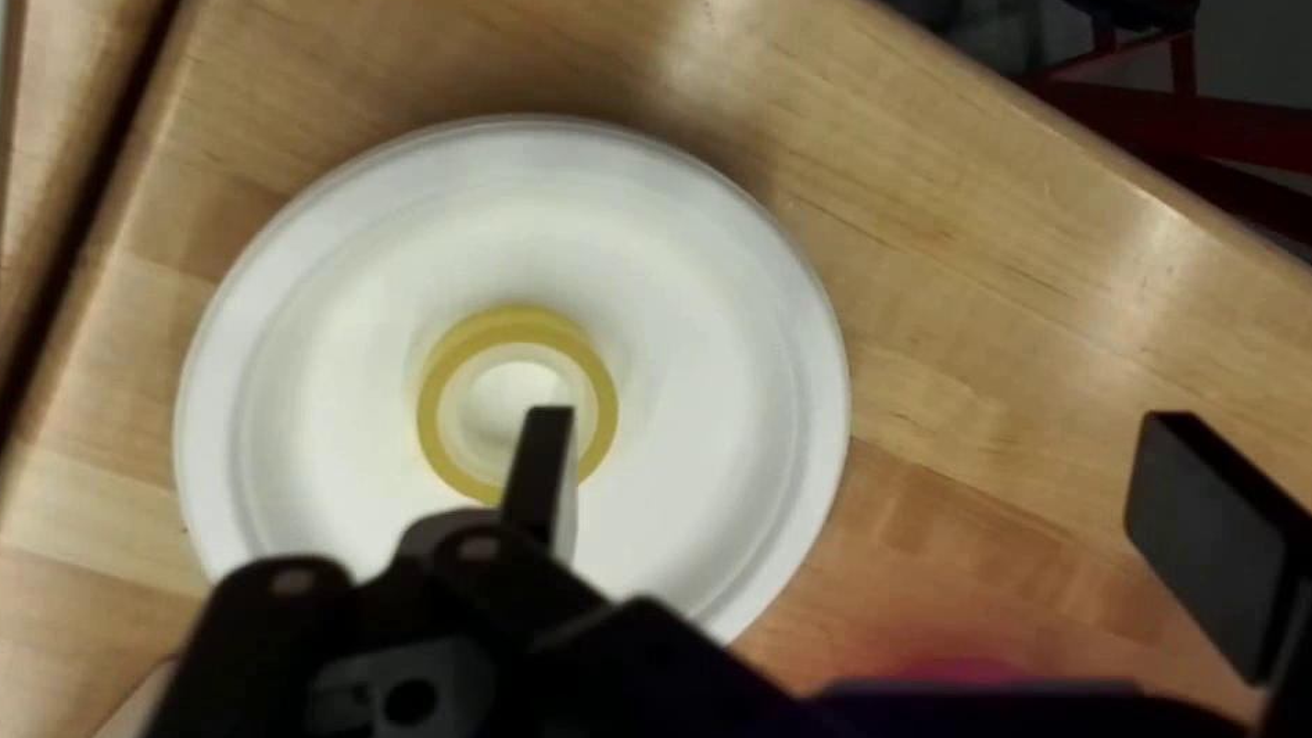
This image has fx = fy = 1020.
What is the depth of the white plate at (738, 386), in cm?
23.0
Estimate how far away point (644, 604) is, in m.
0.10
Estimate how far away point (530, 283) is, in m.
0.23
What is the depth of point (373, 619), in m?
0.11
